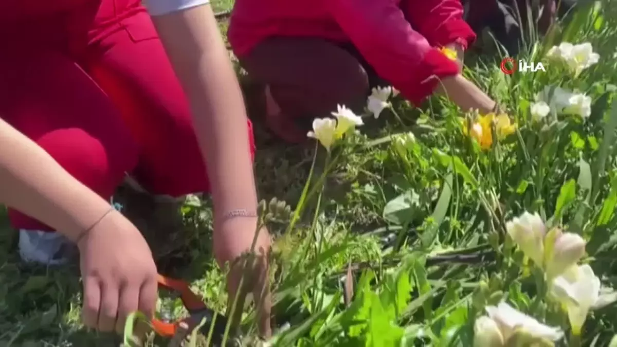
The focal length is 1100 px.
(1) How far off is the pruning shears @ [193, 316] from the white sneaker @ [43, 247]? Roughly is fine. Answer in a sentence.
Solution: It comes to 0.4m.
(2) Distance, the beaded bracelet @ [93, 225] to the silver chain bracelet @ [238, 214]? Roughly is fine. Answer in a sentence.
Solution: I get 0.2m.
(3) Is the pruning shears @ [193, 316]'s width under 0.1m? Yes or no?
Solution: yes
(4) What's the depth of the silver chain bracelet @ [238, 214] in this frame? Roughly is fine. Tell me briefly.
Solution: Somewhere near 1.5m.
(5) Determine whether the white sneaker @ [43, 247] or the beaded bracelet @ [93, 225] is closer to the camera. Tell me briefly.
Solution: the beaded bracelet
